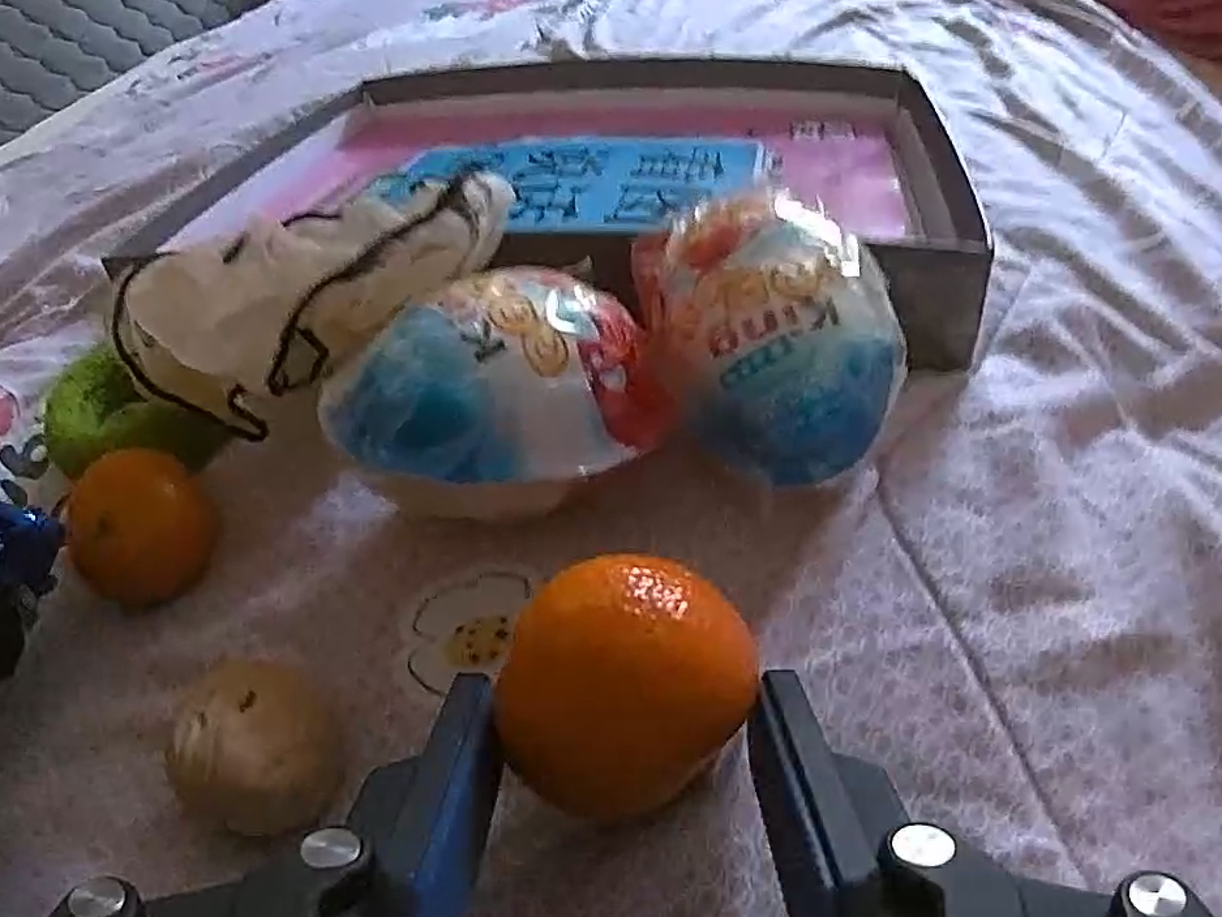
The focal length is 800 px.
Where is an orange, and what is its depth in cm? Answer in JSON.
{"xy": [625, 686], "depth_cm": 9.9}
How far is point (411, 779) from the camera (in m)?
0.087
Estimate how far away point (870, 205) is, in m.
0.276
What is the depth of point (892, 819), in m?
0.079
